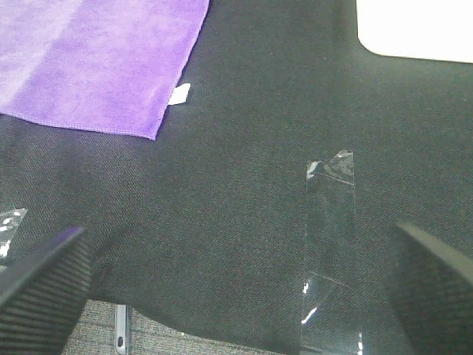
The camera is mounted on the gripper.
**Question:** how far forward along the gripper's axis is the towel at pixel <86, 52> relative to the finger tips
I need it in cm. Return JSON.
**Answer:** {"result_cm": 39.8}

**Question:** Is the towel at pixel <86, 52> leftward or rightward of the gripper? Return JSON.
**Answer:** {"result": "left"}

